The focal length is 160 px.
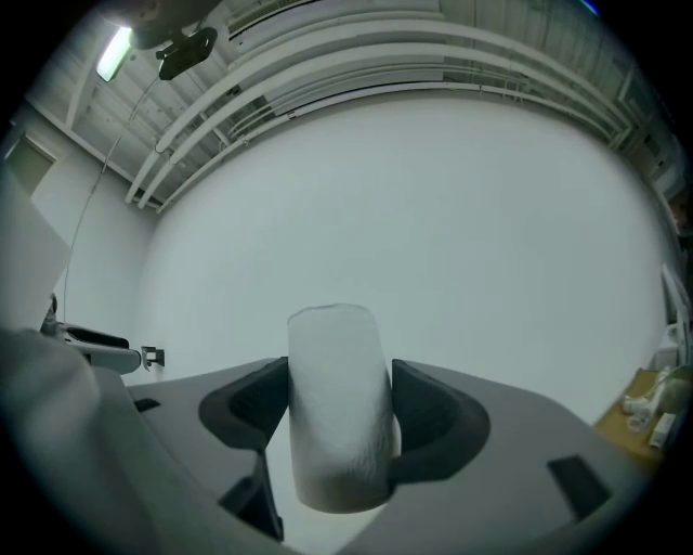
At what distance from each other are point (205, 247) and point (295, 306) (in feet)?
2.197

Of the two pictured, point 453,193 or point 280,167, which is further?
point 280,167

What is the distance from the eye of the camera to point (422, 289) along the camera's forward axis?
15.35 inches

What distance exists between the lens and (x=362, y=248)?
0.466m

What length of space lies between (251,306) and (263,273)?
117 millimetres

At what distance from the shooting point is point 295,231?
1.810ft

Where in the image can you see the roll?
(338, 407)

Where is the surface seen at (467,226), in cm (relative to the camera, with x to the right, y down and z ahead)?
(36.0, -15.4, 40.8)

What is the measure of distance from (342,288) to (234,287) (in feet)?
1.381

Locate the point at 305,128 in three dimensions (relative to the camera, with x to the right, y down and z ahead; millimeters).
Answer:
(-259, -984, 842)

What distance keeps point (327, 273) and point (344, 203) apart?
26.0cm

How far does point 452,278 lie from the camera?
0.380 m

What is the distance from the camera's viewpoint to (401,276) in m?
0.413

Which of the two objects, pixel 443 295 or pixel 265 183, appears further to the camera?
pixel 265 183

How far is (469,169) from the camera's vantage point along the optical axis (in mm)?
464

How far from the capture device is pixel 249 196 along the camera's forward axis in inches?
28.06

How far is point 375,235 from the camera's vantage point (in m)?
0.470

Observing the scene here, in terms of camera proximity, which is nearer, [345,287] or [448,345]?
[448,345]
